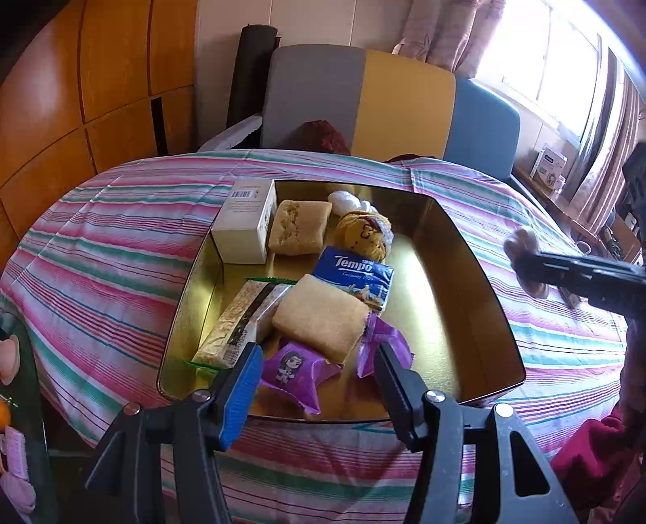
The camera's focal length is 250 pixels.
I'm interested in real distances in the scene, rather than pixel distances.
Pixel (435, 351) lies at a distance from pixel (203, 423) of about 21 cm.
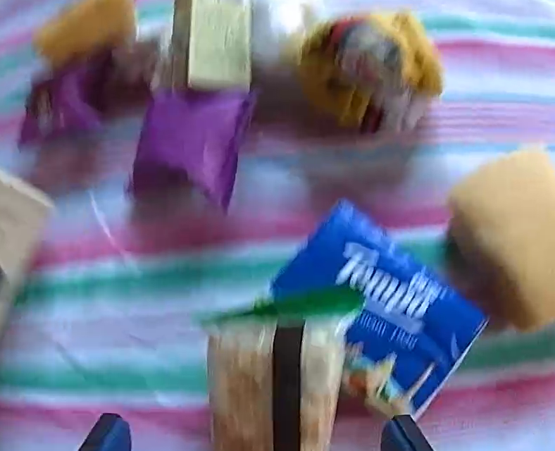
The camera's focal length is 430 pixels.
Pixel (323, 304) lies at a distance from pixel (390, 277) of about 3 cm.
